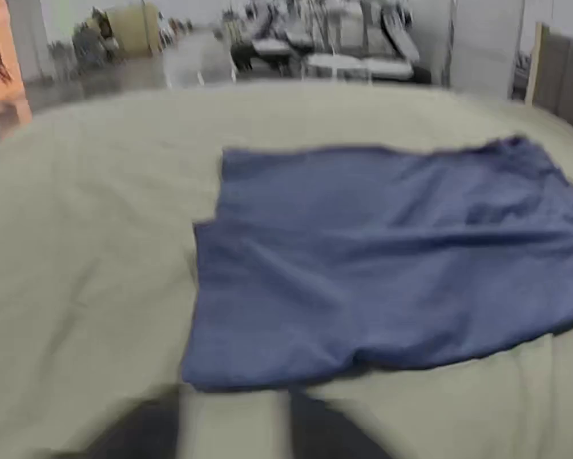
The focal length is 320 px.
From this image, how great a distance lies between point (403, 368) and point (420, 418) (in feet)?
0.126

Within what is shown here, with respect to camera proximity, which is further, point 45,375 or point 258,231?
point 258,231

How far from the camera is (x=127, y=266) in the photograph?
27.1cm

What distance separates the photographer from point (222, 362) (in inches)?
7.70

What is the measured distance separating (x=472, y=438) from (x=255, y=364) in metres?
0.152

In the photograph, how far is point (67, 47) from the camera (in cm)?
489.5

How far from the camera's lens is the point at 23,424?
138 mm

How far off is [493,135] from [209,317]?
0.737 m

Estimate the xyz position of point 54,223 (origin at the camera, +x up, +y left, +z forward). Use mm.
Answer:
(10, 278, 324)

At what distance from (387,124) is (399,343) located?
51.6cm

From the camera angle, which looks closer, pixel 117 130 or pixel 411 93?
pixel 117 130

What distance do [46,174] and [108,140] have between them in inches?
5.78

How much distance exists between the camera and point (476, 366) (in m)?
0.199

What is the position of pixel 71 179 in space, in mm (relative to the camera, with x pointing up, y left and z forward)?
(82, 325, 417)

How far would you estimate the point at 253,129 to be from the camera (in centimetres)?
56.2

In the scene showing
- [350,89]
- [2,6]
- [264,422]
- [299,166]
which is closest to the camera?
[264,422]

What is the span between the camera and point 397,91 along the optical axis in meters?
0.921

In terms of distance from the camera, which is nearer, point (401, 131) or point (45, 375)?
point (45, 375)

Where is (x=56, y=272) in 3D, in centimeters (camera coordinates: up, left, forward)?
(-4.0, 22.1, 25.7)

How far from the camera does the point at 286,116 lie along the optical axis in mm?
626

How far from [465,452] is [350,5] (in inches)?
165.02

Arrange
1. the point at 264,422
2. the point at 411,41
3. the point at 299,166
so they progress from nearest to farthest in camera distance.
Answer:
the point at 264,422 < the point at 299,166 < the point at 411,41

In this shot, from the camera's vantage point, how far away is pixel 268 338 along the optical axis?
213 millimetres
